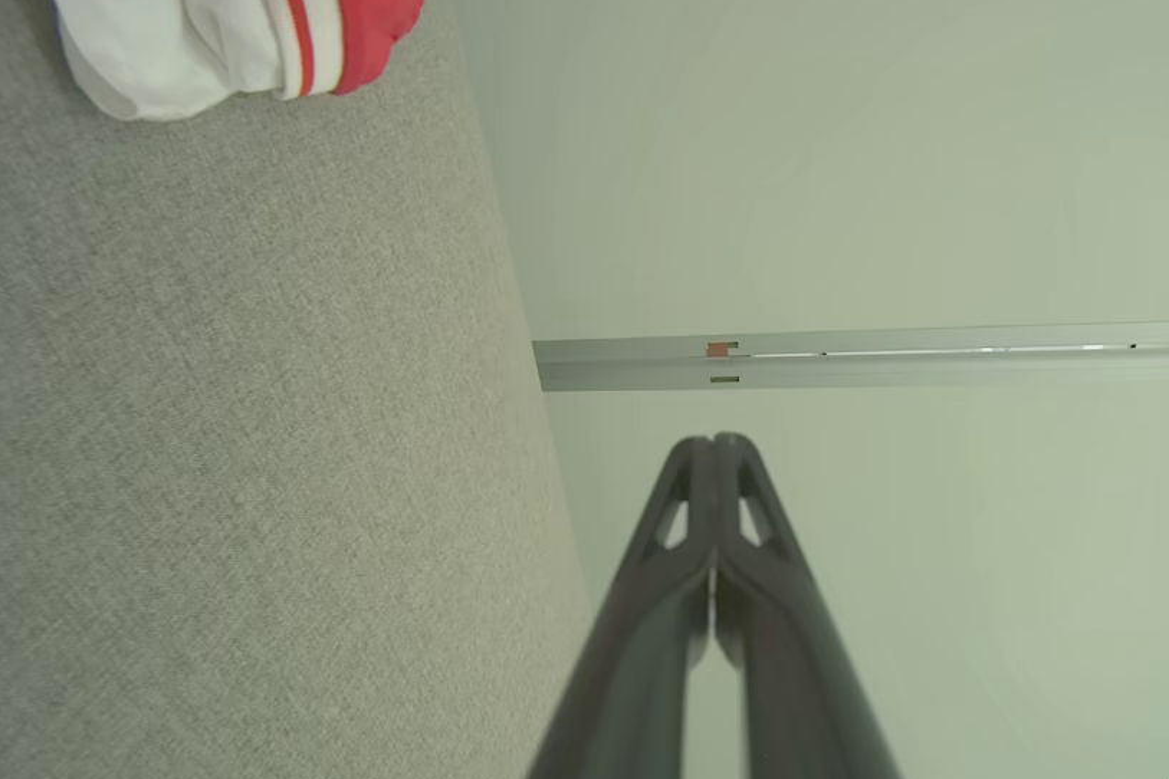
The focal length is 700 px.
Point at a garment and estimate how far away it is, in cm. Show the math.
Position in the image: (212, 12)
Opposite edges: (59, 22), (414, 22)
Apparent size = 414 - 59 = 355 px
Physical size ~ 8.8 cm
Depth = focal length * physical size / apparent size = 700 * 8.8 / 355 = 17.4 cm
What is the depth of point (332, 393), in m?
0.237
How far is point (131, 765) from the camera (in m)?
0.165
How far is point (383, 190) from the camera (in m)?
0.270
